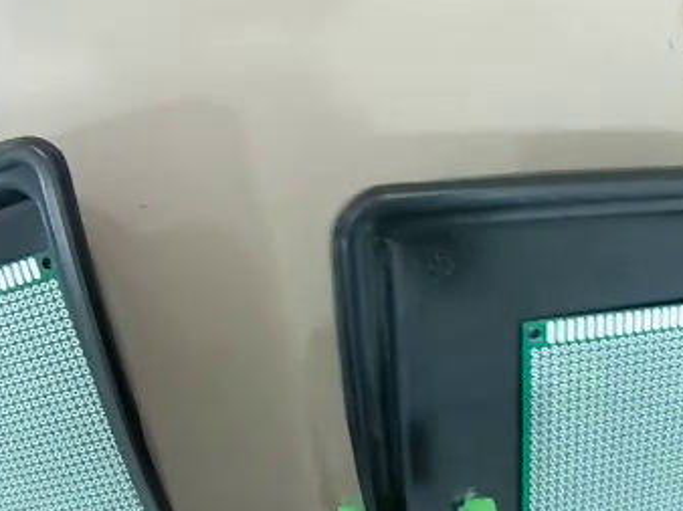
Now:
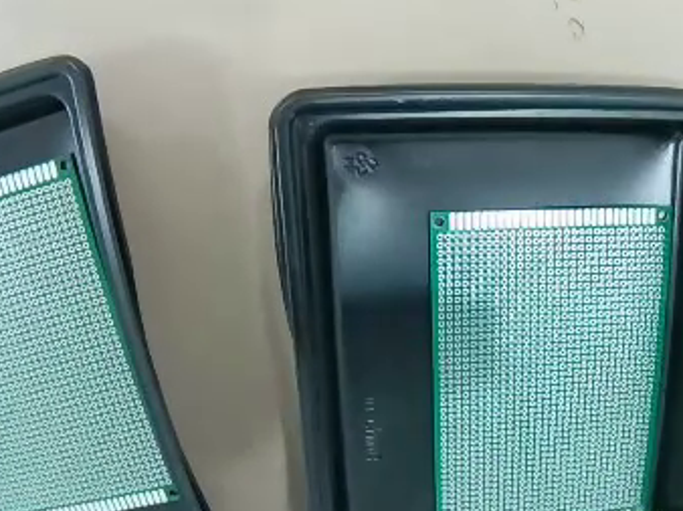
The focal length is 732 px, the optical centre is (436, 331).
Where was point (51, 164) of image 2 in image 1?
[31, 262]
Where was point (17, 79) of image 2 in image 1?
out of view
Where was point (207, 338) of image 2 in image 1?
[237, 467]
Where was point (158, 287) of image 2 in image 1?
[174, 409]
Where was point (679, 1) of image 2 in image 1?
out of view
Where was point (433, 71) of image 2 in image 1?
[517, 135]
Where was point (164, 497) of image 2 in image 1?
out of view
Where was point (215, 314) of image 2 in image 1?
[245, 440]
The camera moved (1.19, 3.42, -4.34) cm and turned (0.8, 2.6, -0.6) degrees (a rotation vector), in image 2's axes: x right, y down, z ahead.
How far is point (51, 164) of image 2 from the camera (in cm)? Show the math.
Match in image 1: (31, 262)
Lens distortion: too large to triangulate
Estimated depth ≈ 19.3 cm
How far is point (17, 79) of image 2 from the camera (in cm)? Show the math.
Match in image 1: out of view, so can't triangulate
Estimated depth ≈ 15.7 cm
